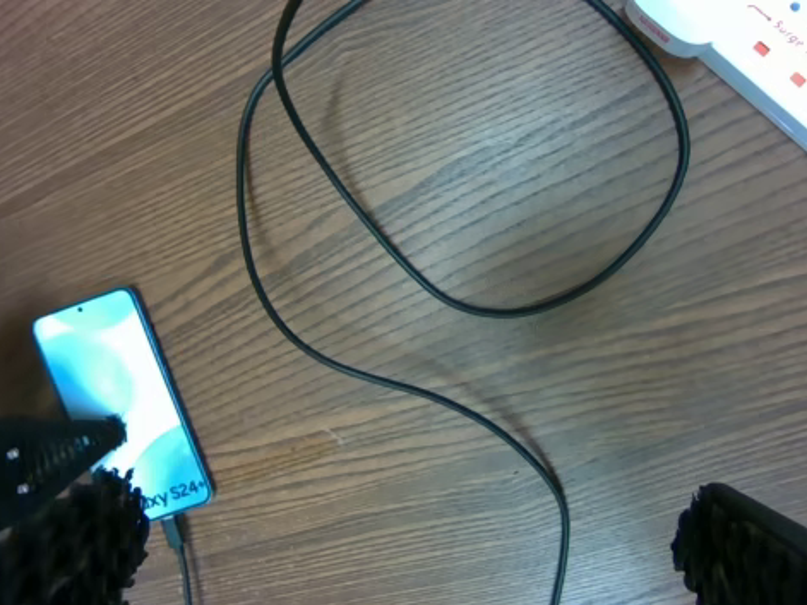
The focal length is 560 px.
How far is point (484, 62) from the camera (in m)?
0.31
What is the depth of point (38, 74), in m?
0.37
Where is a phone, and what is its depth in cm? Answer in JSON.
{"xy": [96, 341], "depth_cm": 37.9}
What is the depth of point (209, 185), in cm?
35.3
